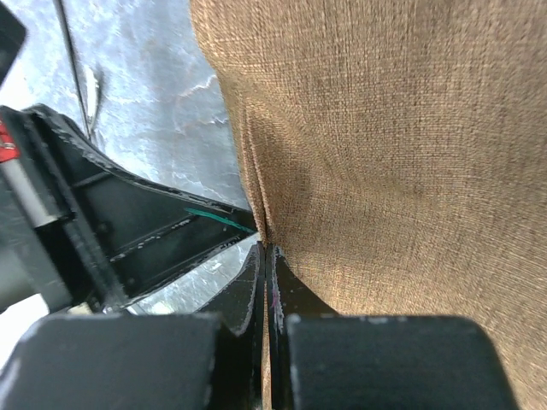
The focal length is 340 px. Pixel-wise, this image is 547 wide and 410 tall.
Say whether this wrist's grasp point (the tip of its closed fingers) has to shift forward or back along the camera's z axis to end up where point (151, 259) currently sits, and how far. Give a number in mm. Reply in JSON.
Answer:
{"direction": "forward", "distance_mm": 21}

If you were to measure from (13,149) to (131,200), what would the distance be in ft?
0.169

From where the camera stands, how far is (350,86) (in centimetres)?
12.6

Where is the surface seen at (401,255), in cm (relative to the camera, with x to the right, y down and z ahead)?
(5.7, 2.2, 14.6)

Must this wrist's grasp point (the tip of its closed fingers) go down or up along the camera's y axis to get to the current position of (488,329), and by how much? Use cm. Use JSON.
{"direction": "down", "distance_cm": 2.9}

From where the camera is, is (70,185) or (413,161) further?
(70,185)

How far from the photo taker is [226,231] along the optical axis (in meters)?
0.185

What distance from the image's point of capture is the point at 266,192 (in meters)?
0.157

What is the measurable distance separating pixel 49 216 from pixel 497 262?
0.178m

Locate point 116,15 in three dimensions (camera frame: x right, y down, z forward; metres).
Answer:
(-0.106, -0.130, 0.227)

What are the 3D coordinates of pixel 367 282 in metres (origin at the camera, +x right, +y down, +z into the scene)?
(0.045, 0.036, 0.157)

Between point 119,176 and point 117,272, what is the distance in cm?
4.6

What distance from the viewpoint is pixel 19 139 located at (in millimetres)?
134

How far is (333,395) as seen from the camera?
30mm

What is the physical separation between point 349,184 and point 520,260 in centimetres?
6.9

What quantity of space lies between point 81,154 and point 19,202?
0.033 meters

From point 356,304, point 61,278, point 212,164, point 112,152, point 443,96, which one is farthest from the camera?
point 112,152

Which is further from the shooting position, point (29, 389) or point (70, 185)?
point (70, 185)

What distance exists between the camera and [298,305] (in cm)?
8.2

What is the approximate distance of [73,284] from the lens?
14.3cm

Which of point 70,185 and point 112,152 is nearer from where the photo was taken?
point 70,185

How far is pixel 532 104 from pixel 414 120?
3.4 cm

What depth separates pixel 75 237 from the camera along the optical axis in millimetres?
148

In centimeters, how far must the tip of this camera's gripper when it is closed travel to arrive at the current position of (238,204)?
6.6

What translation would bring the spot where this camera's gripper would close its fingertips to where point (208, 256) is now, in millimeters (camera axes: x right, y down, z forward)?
(-32, 7, 31)

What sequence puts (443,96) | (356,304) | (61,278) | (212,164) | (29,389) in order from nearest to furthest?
(29,389), (443,96), (61,278), (356,304), (212,164)

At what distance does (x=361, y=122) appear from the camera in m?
0.130
